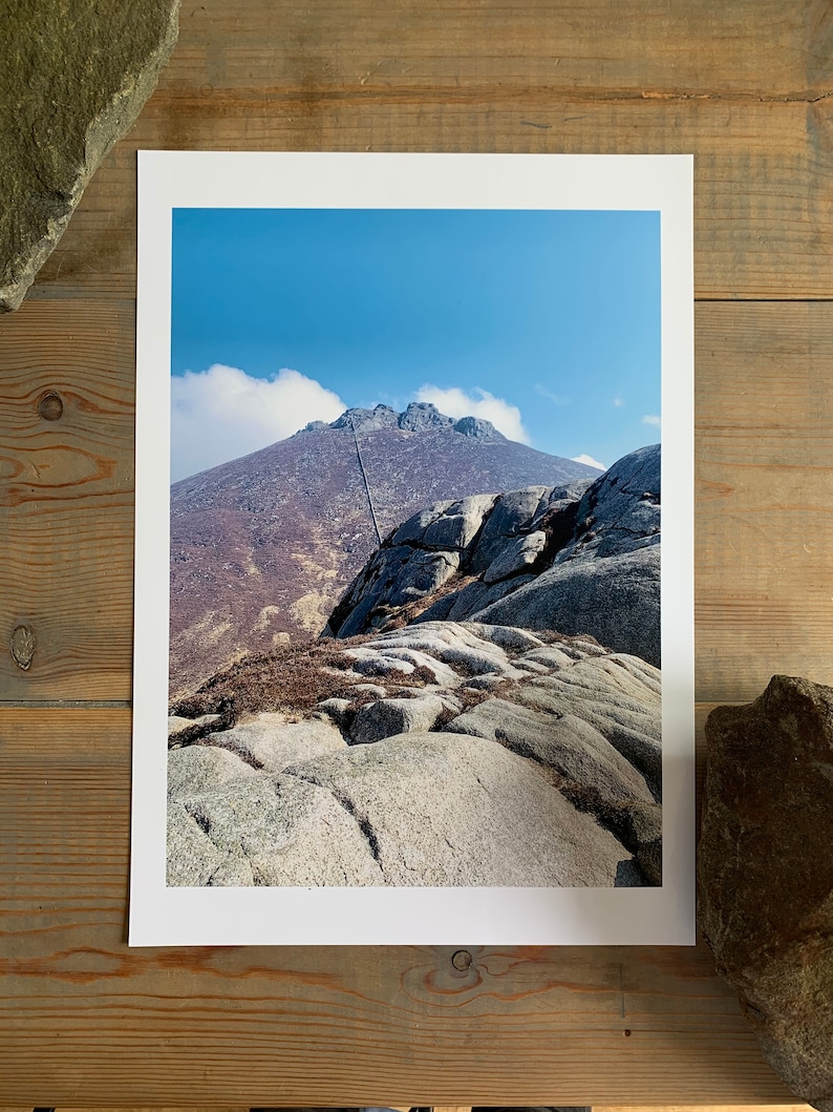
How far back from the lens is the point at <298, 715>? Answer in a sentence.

From the viewpoint of this photo, the point at <298, 715> is 18.6 inches away.

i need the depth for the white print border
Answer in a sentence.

Looking through the camera, the white print border is about 18.8 inches away.

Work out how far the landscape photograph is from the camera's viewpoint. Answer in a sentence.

The landscape photograph lies at roughly 18.6 inches from the camera.

